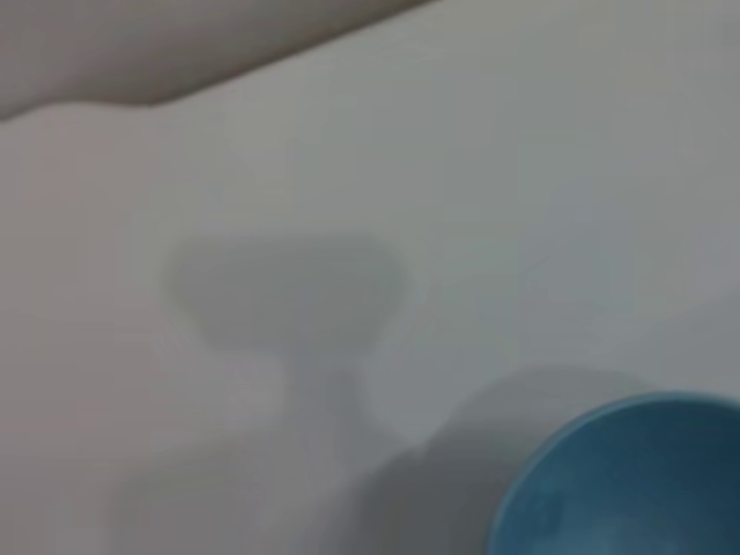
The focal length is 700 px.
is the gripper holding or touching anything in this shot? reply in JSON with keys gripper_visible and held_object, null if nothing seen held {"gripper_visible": false, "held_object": null}
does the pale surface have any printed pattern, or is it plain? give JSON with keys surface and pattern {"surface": "pale gray-white", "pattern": "plain"}
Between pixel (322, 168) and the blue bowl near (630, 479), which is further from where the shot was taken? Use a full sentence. Out of the blue bowl near (630, 479) and pixel (322, 168), the one further from the camera is pixel (322, 168).
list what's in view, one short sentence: A round blue bowl-like object sits on a plain pale surface with soft shadows, and there's a grayish-brown area at the top left.
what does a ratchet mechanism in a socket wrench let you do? Keep turning without repositioning the socket
